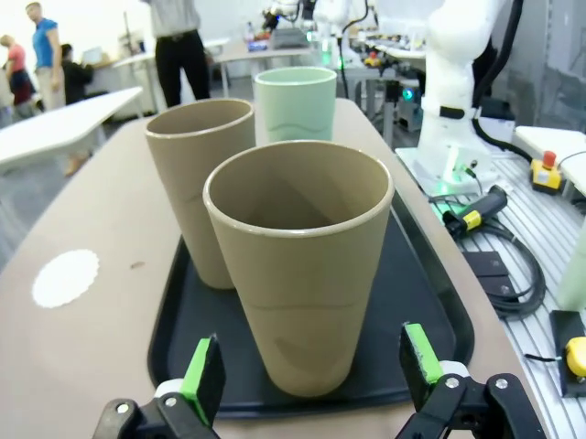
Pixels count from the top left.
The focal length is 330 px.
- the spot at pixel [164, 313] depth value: 27.4 centimeters
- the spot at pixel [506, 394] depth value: 7.5 centimeters
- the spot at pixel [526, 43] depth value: 248.0 centimeters
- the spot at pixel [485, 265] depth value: 48.3 centimeters
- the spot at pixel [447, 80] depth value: 60.0 centimeters
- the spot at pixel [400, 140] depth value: 256.1 centimeters
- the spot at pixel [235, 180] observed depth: 17.3 centimeters
